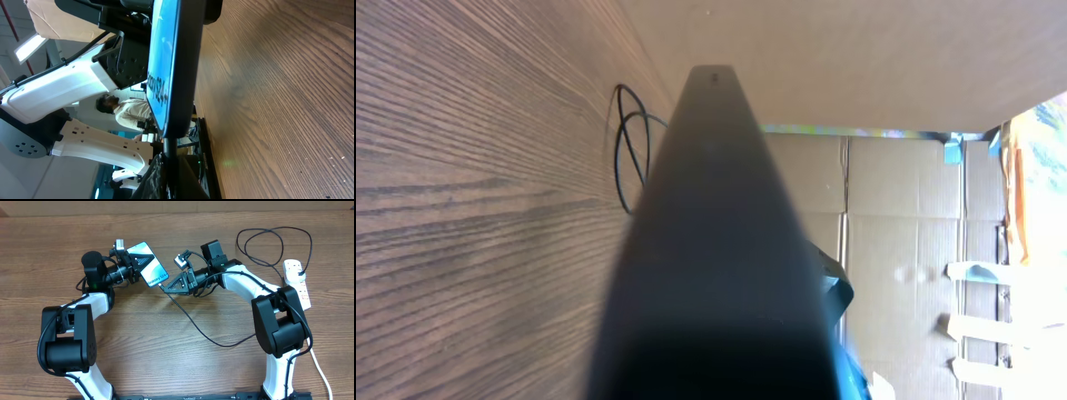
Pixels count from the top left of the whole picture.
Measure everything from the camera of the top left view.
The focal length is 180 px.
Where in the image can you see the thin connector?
[168,149]

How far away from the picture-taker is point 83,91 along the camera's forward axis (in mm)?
259

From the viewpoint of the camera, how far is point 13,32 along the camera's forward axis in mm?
3035

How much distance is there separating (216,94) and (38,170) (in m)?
4.274

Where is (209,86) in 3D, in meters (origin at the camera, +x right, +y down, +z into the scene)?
(0.101, -0.035, 0.546)

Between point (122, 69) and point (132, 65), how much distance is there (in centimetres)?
1.3

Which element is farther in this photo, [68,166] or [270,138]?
[68,166]

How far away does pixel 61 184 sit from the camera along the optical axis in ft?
11.865

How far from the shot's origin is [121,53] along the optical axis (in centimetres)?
21.2

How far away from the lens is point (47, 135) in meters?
0.316

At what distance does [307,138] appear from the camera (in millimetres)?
196

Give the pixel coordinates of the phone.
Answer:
(163, 66)

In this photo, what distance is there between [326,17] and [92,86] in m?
0.291

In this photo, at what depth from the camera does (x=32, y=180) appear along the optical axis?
3.326 m

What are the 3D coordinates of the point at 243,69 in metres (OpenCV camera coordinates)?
(0.132, -0.055, 0.346)

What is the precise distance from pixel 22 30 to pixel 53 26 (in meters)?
3.285

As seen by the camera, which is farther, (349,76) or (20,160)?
(20,160)

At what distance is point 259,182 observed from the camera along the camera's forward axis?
0.271 meters

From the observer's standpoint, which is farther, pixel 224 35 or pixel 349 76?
pixel 224 35
